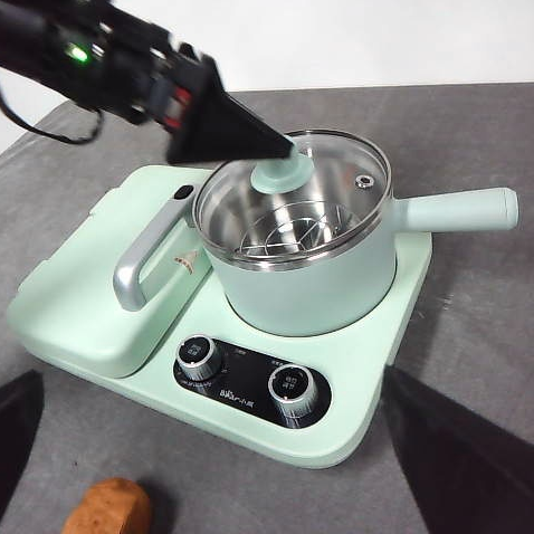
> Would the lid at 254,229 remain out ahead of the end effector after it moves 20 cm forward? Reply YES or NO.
YES
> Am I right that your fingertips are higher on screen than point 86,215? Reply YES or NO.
NO.
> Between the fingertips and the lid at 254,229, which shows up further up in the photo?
The lid at 254,229 is further up in the photo.
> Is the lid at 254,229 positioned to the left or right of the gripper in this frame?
Hmm, right.
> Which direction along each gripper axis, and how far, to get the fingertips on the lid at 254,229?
Shift 3.3 cm right, 4.7 cm down and 27.9 cm forward.
